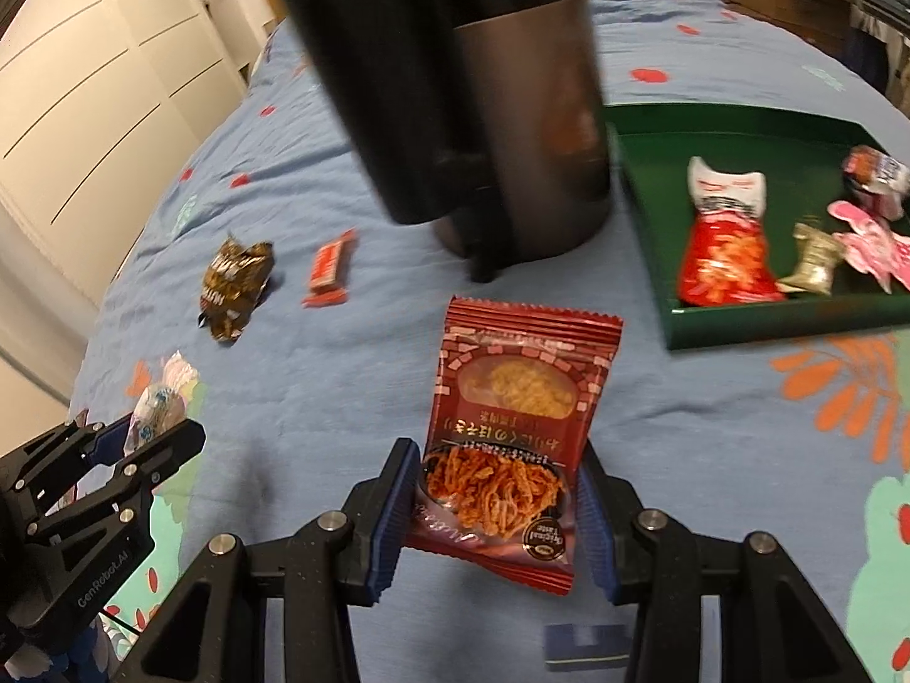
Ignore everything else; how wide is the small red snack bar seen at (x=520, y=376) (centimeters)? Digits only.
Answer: 4.6
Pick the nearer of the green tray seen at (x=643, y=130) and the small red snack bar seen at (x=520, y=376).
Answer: small red snack bar
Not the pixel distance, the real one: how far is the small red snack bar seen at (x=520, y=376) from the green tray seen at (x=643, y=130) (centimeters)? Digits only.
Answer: 28.5
